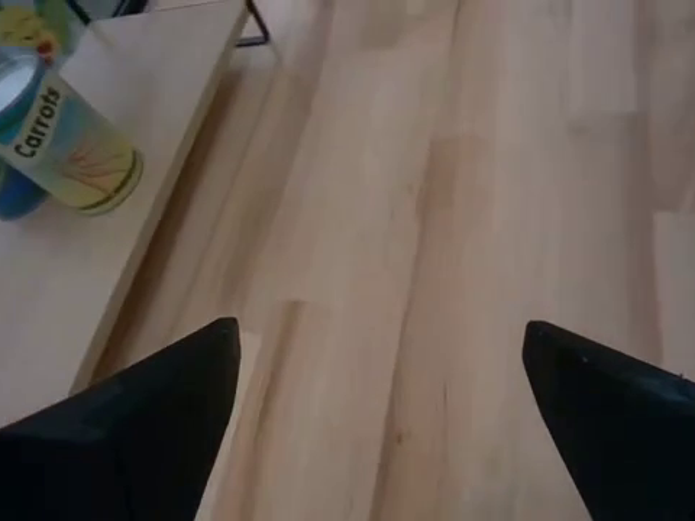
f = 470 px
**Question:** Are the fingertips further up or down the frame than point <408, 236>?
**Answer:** The fingertips are further down in the frame.

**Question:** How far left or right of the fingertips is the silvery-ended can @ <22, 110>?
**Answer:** Something like 20.4 centimeters to the left.

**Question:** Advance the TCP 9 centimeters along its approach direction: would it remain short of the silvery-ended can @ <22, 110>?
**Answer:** yes

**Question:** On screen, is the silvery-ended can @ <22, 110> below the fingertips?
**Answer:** No.

